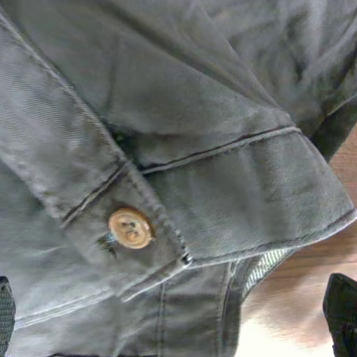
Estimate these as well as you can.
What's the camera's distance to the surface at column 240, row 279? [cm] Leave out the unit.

19.6

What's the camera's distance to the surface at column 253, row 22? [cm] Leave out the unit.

15.0

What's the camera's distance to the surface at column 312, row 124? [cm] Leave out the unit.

18.8

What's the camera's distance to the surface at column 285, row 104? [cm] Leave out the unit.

17.5

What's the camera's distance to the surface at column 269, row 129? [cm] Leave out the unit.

11.6

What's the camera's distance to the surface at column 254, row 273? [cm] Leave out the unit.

19.5

